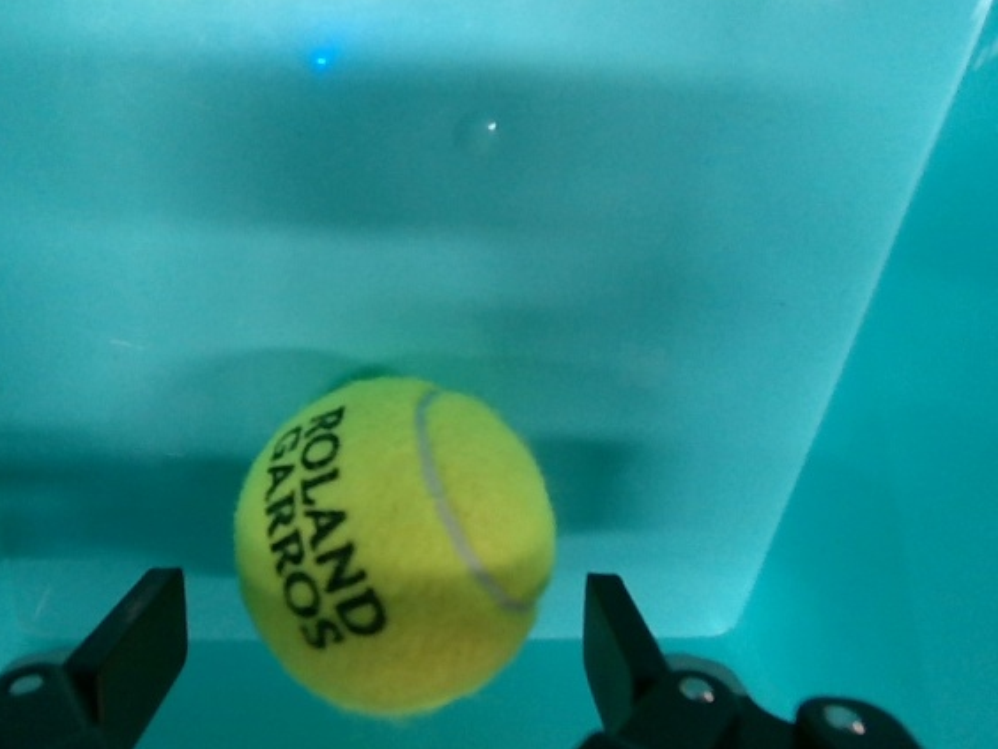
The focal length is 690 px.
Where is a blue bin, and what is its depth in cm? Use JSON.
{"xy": [641, 179], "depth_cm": 15.7}
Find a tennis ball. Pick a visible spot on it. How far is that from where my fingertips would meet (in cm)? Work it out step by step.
Where the fingertips would meet: pixel (391, 590), depth: about 16.4 cm
Tennis ball: pixel (393, 516), depth: about 12.4 cm
Ahead = object depth - fingertip depth = 12.4 - 16.4 = -4.0 cm
Right of the fingertips: about 0.3 cm
Down from the fingertips: about -2.8 cm
Straight-line distance = sqrt(ahead^2 + right^2 + down^2) = sqrt((-4.0)^2 + 0.3^2 + (-2.8)^2) = 4.9 cm
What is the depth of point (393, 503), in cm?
12.4
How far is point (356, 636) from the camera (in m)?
0.124
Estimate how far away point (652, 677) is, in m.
0.112
